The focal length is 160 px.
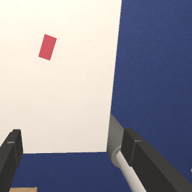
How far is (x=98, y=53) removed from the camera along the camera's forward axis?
40.4 cm

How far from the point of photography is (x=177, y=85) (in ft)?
4.26

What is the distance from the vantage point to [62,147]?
0.45 metres

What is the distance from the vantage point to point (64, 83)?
1.324 feet

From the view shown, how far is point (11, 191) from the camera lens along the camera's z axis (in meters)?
1.19

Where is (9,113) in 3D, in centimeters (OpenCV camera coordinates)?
(-23.5, 4.7, 38.8)

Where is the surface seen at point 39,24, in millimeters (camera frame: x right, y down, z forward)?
(-129, -160, 354)

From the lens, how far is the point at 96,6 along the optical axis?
37.5 centimetres

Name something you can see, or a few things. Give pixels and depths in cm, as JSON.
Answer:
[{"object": "block", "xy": [47, 47], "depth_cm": 35.7}]

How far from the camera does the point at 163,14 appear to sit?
1.14 m

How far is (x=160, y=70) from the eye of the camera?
1.24 m
